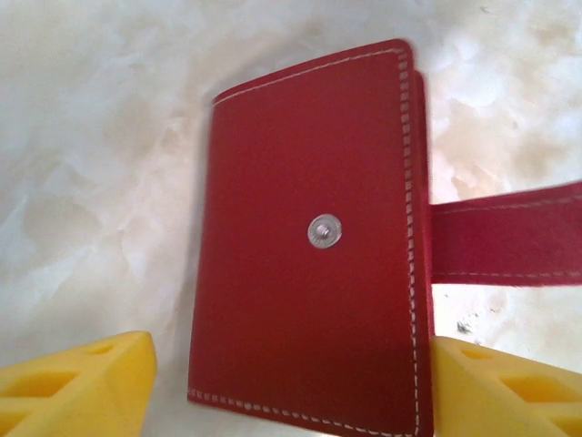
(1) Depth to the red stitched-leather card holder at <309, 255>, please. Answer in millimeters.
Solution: 100 mm.
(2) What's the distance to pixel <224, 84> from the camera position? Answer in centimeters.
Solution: Looks like 14.5 cm.
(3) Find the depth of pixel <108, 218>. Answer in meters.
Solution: It's 0.128 m away.
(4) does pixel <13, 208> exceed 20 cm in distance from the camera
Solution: No.
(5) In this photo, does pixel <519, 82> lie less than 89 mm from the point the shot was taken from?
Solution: No.
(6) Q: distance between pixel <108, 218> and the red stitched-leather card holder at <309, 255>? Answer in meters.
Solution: It's about 0.076 m.
